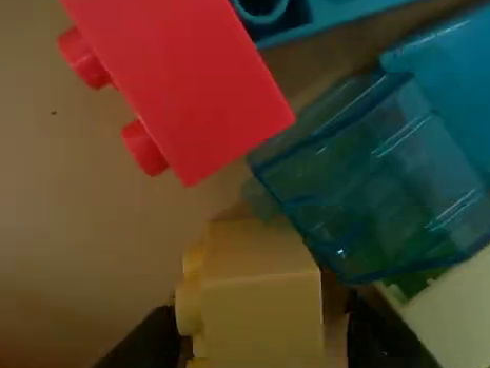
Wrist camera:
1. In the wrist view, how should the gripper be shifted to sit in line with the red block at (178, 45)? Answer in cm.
1 centimetre to the left and 6 centimetres up should do it.
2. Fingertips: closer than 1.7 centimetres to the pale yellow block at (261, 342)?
No.
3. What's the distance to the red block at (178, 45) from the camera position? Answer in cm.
It's about 5 centimetres away.
